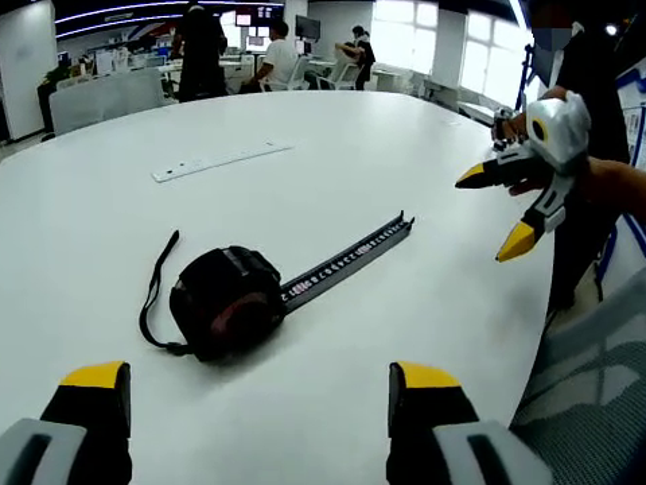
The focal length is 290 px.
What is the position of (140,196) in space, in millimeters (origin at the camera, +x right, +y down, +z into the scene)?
(-289, -75, 383)

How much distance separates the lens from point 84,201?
35.1 cm

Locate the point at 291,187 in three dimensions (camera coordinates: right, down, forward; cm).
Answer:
(-5.1, -9.0, 45.9)

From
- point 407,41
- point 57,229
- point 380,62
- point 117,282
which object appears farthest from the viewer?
point 380,62

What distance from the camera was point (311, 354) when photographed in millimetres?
238

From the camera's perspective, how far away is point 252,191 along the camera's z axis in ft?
1.42

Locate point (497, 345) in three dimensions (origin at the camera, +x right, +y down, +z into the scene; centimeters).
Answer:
(20.7, 11.6, 26.9)

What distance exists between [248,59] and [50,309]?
397.5cm

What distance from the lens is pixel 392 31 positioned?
16.291 ft

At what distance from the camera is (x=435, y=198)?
0.52 metres

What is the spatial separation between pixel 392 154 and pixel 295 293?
20.47 inches

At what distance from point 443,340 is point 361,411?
121mm

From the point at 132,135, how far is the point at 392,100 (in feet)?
4.42

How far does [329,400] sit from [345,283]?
135 millimetres

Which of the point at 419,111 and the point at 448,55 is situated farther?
the point at 448,55

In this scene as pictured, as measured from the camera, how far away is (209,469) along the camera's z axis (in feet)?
0.47

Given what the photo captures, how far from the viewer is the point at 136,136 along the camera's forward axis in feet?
1.97

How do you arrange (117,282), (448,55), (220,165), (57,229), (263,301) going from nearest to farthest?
(263,301), (117,282), (57,229), (220,165), (448,55)

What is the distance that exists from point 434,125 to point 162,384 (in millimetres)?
1243

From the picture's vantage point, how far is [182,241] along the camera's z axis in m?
0.32

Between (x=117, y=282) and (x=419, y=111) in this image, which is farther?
(x=419, y=111)

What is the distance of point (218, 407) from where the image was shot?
184mm
